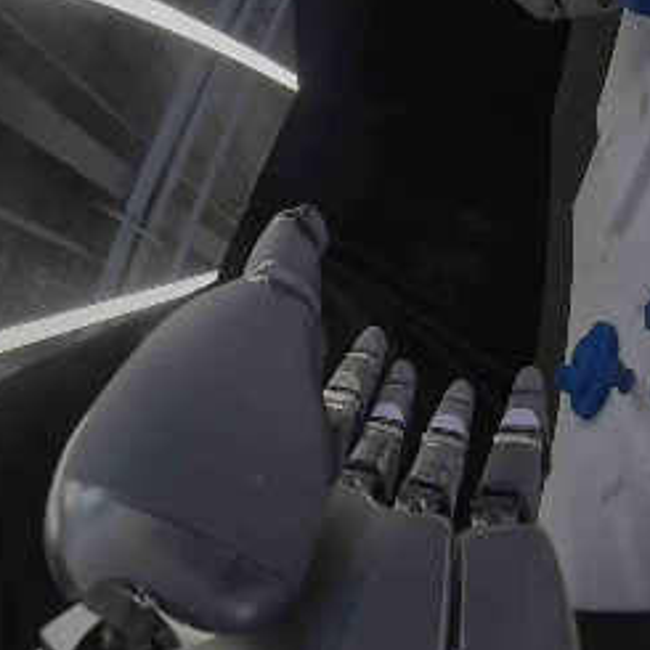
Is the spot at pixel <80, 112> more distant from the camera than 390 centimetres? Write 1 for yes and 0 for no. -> 0
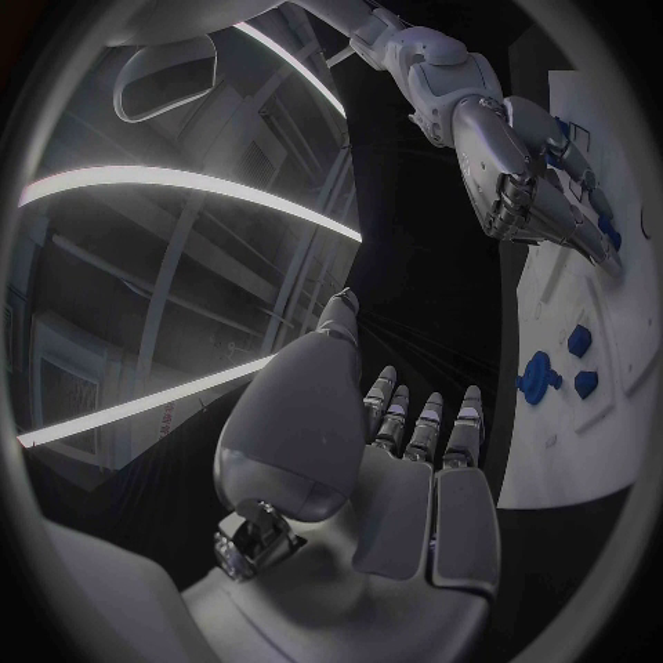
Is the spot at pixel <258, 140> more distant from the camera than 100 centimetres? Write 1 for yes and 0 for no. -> 1
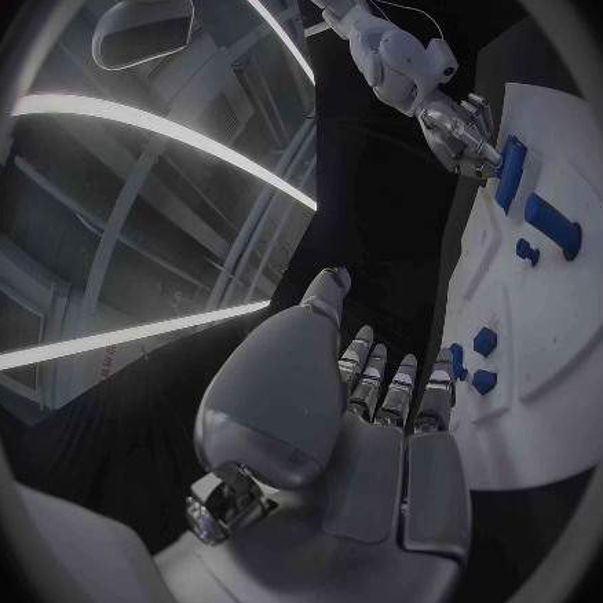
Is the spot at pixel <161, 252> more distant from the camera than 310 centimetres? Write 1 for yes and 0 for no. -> 0
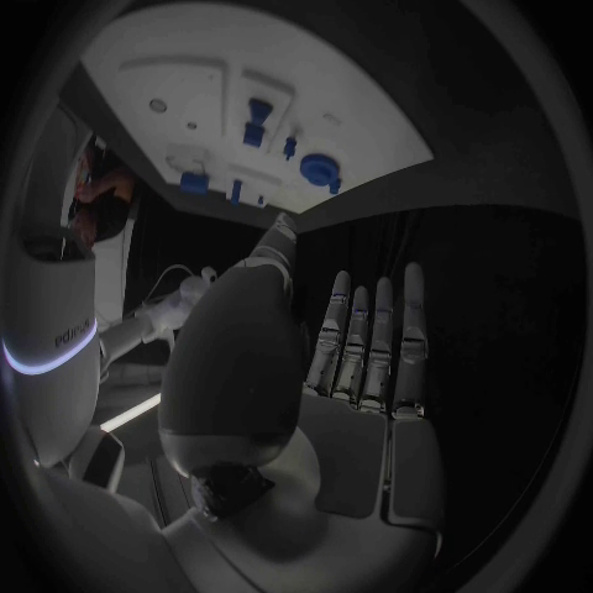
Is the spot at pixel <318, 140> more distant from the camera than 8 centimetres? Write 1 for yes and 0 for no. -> 1
